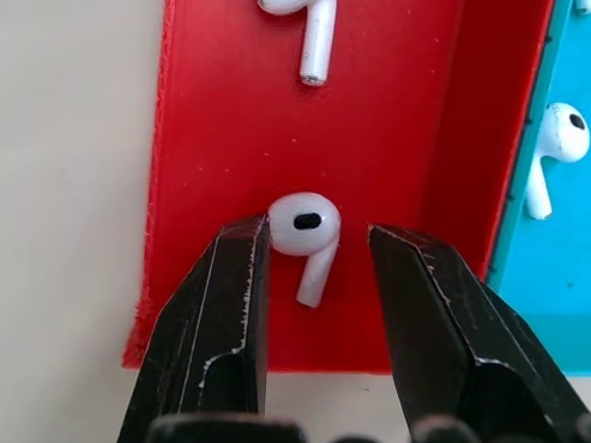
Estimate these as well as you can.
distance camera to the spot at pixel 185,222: 11.2 cm
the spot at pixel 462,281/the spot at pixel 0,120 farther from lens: The spot at pixel 0,120
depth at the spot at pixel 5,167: 10.4 cm
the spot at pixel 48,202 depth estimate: 10.7 cm
